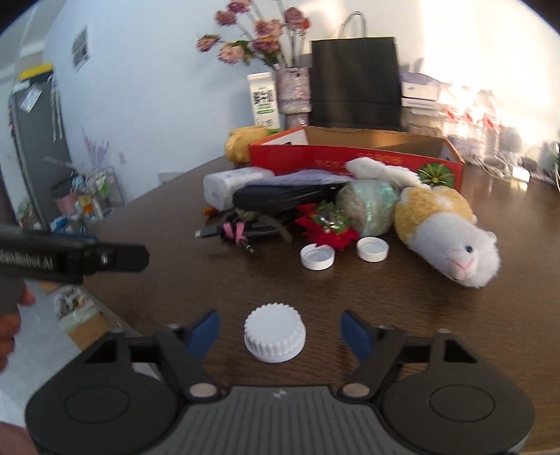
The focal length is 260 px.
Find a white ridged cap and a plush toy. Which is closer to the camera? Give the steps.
White ridged cap: at (275, 336), depth ≈ 15.2 cm
Plush toy: at (448, 238), depth ≈ 17.7 cm
Compare the depths: 15.2 < 17.7
Answer: white ridged cap
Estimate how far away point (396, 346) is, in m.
0.077
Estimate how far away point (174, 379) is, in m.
0.062
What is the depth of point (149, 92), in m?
1.041
